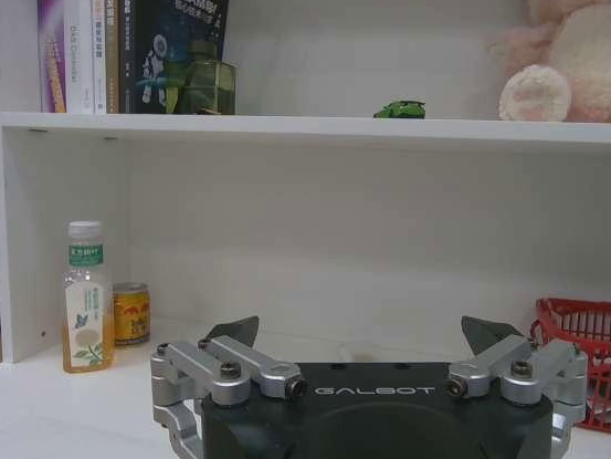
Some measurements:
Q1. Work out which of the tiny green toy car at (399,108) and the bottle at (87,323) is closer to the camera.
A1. the tiny green toy car

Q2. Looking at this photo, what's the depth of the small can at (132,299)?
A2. about 26.2 inches

